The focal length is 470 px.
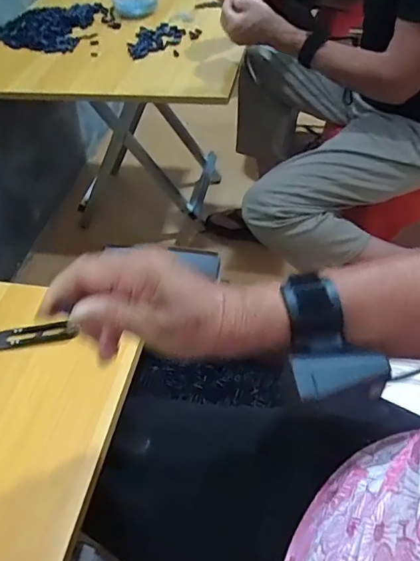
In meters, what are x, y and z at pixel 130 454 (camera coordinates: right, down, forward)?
(-0.072, 0.158, 0.439)

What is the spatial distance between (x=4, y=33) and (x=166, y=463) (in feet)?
3.211

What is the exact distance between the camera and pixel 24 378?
1.446 ft

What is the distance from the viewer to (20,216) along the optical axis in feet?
3.987

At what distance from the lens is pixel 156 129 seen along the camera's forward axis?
145.8cm

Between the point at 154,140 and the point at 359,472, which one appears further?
the point at 154,140

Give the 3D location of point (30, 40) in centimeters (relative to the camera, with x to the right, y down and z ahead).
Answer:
(-37.8, -50.5, 97.4)

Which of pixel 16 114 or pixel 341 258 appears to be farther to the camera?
pixel 16 114

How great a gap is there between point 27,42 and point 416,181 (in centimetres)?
83.7

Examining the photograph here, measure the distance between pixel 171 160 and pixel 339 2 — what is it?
29.68 inches

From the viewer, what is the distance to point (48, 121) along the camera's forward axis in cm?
119.0

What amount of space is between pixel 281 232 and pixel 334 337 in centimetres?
57.9

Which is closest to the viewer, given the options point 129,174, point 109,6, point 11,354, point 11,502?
point 11,502

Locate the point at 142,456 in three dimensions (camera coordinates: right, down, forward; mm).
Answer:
(-61, 158, 435)

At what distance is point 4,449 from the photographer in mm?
408

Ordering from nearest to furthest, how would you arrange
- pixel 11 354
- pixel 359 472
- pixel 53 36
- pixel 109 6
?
pixel 359 472 → pixel 11 354 → pixel 53 36 → pixel 109 6

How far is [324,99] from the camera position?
1.006m

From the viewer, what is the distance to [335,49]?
2.406 feet

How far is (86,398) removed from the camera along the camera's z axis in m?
0.418

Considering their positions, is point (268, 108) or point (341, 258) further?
point (268, 108)

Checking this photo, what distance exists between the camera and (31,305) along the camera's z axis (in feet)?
1.666

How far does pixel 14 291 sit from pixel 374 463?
1.301 feet

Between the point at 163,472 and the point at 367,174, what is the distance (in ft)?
2.099
